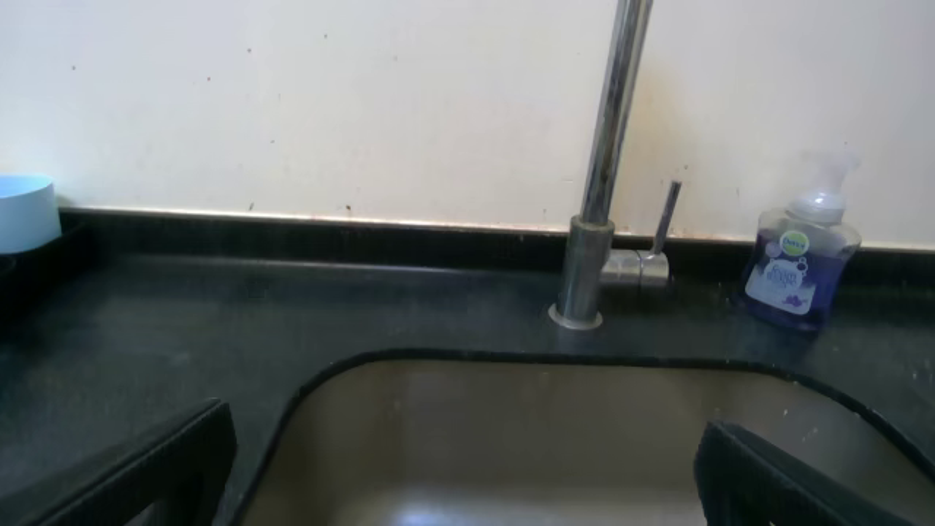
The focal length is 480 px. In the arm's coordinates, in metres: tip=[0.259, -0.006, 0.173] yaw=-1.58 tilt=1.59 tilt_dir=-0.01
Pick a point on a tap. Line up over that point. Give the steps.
Tap: pixel (607, 161)
Where the gripper would land: below the image
Gap right in the image ≈ 0.106 m
Gap up in the image ≈ 0.299 m
Image right, in the arm's axes = (cos(yaw), sin(yaw)) = (cos(-1.58), sin(-1.58)) = (-0.009, -1.000)
Image up, in the arm's axes = (-sin(yaw), cos(yaw)) = (1.000, -0.009)
Move = gap right × image right + gap up × image up = 0.106 × (-0.009, -1.000) + 0.299 × (1.000, -0.009) = (0.298, -0.109) m
Target = tip + move = (0.259, -0.006) + (0.298, -0.109) = (0.557, -0.115) m
Distance to move = √(0.298² + (-0.109)²) = 0.317 m
Already lined up (within 0.02 m)? 0.317 ≥ 0.02, so no
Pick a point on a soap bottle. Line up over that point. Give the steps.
Soap bottle: pixel (796, 256)
Where the gripper would land: below the image
Gap right in the image ≈ 0.296 m
Gap up in the image ≈ 0.319 m
Image right, in the arm's axes = (cos(yaw), sin(yaw)) = (cos(-1.58), sin(-1.58)) = (-0.009, -1.000)
Image up, in the arm's axes = (-sin(yaw), cos(yaw)) = (1.000, -0.009)
Move = gap right × image right + gap up × image up = 0.296 × (-0.009, -1.000) + 0.319 × (1.000, -0.009) = (0.316, -0.299) m
Target = tip + move = (0.259, -0.006) + (0.316, -0.299) = (0.575, -0.305) m
Distance to move = √(0.316² + (-0.299)²) = 0.435 m
Already lined up (within 0.02 m)? 0.435 ≥ 0.02, so no
